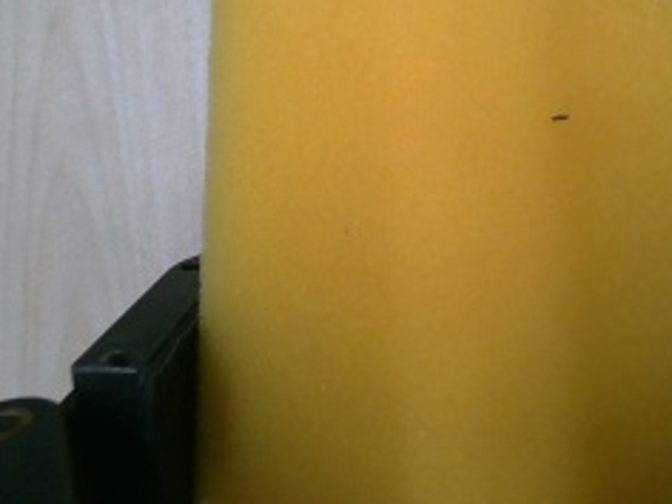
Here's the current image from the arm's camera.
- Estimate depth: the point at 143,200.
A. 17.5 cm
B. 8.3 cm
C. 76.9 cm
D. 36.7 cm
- A. 17.5 cm
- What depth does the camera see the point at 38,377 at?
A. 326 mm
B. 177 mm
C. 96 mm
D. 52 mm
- B. 177 mm
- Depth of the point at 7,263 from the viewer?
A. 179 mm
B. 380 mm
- A. 179 mm
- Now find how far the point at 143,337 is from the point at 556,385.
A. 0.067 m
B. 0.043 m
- B. 0.043 m
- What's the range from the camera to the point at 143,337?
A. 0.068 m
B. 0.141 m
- A. 0.068 m
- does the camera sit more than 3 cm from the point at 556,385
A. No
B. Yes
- B. Yes
